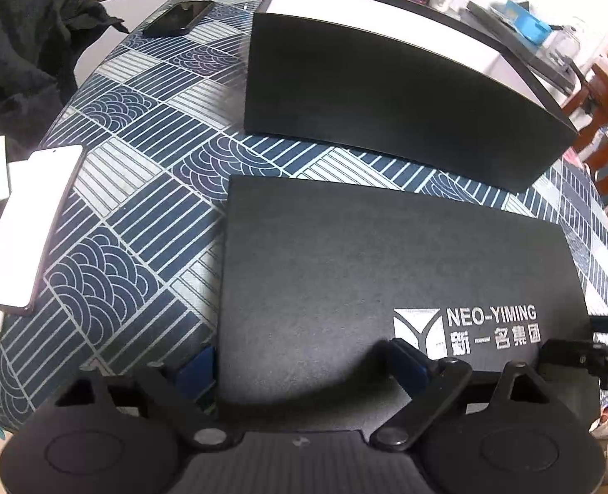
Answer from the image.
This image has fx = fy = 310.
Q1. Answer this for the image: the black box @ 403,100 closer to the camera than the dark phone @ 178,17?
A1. yes

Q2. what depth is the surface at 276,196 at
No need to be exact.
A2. 18 cm

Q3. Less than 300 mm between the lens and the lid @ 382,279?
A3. yes

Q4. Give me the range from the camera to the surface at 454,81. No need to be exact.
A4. 19 cm

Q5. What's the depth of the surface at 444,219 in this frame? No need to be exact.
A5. 20 cm

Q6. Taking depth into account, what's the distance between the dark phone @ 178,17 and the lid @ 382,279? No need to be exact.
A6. 51 cm

